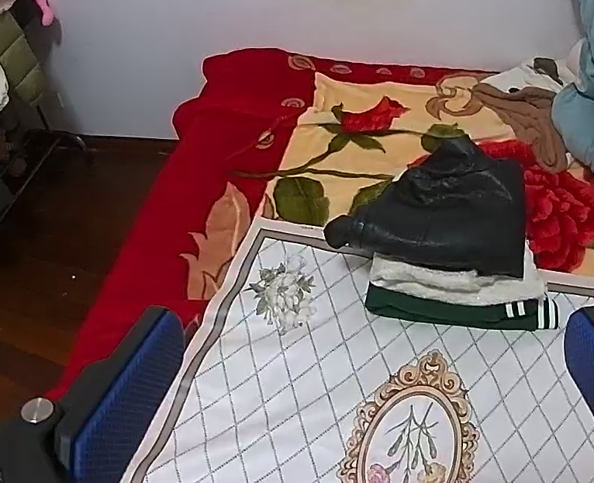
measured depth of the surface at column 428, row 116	125.4 cm.
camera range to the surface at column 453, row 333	83.2 cm.
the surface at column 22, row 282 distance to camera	160.8 cm.
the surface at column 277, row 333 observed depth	87.2 cm.
